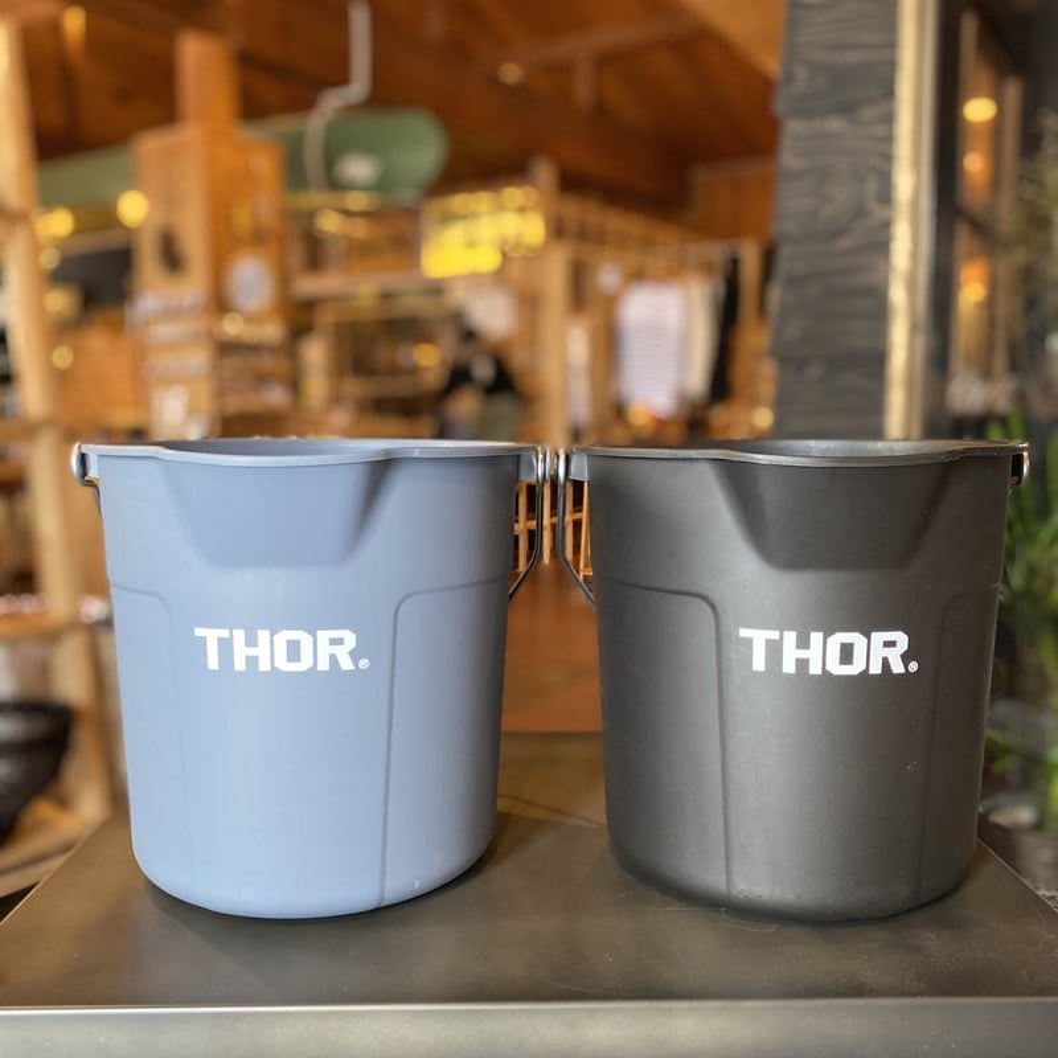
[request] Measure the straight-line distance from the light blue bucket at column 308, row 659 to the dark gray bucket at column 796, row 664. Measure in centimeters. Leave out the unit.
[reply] 28.4
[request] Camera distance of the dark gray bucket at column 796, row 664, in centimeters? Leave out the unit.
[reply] 94.3
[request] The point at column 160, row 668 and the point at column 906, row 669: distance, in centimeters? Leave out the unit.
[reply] 44.3
